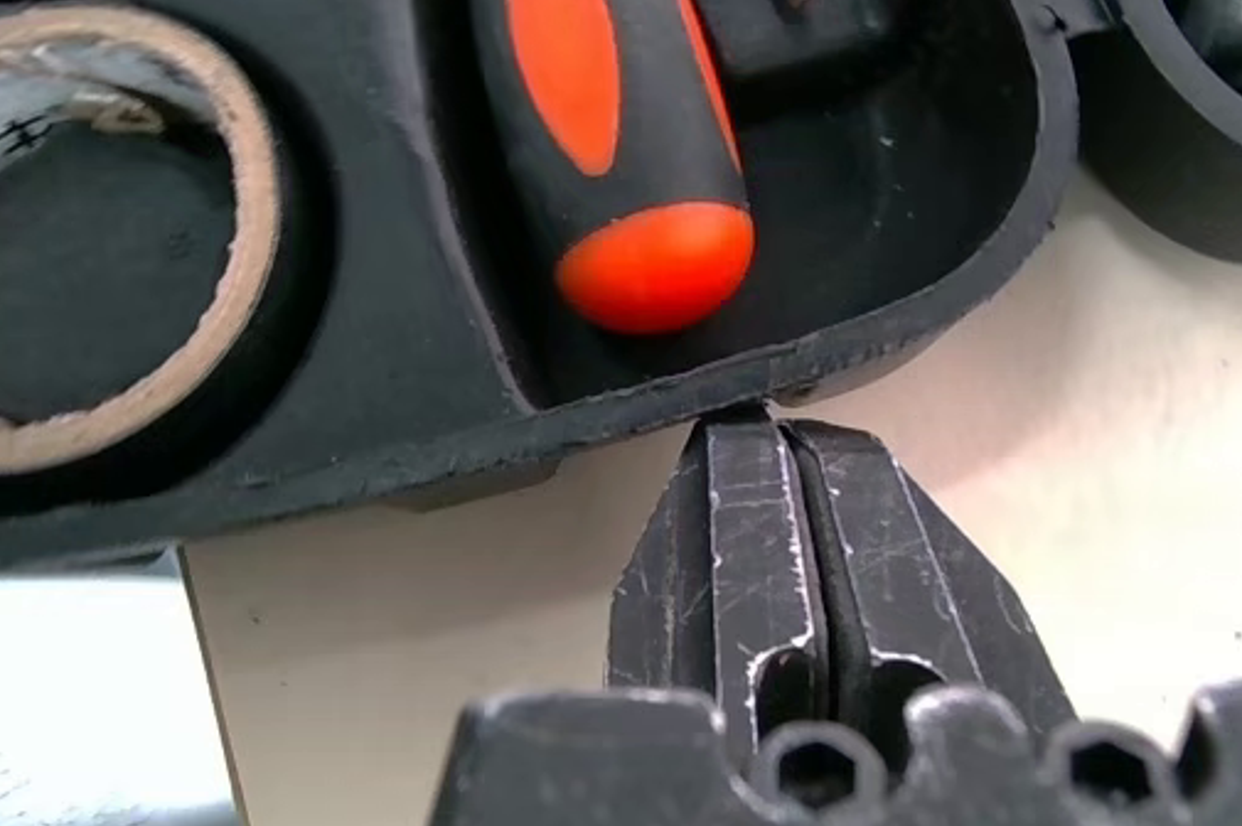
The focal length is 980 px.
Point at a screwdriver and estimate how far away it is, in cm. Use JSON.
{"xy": [603, 87], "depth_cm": 11.0}
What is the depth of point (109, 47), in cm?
11.0
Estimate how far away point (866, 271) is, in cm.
12.8
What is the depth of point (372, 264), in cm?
10.4
